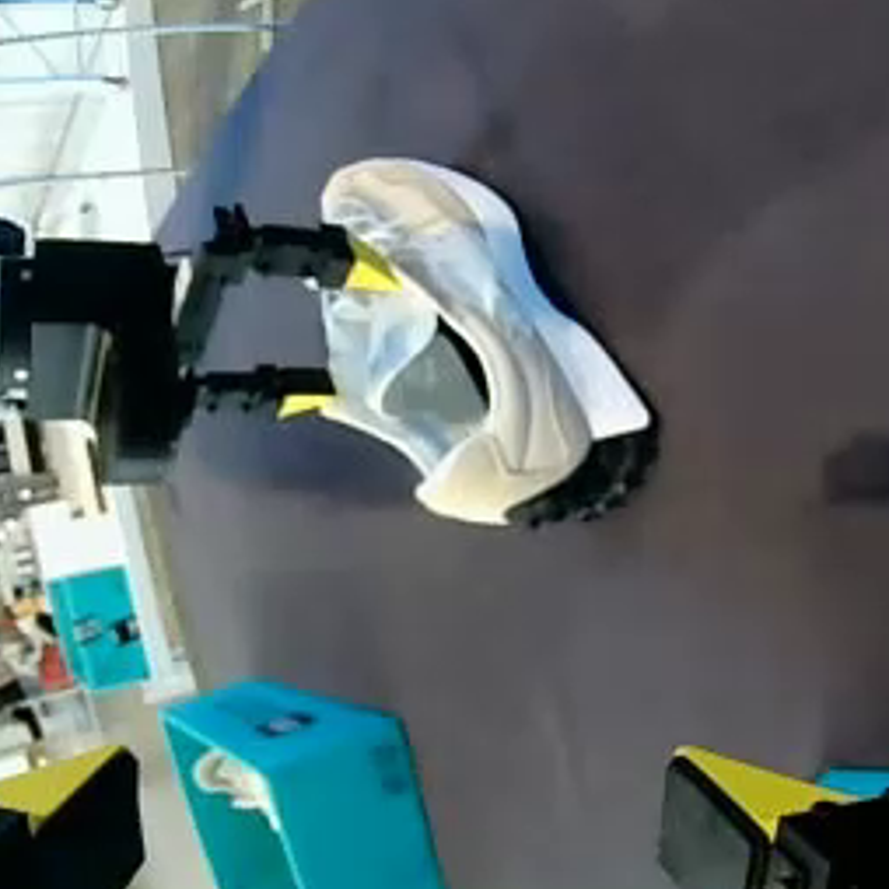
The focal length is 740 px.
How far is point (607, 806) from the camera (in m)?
0.450
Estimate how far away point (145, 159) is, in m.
2.778
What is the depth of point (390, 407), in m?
0.404
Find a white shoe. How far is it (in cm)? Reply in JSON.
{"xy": [523, 432], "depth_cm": 34.8}
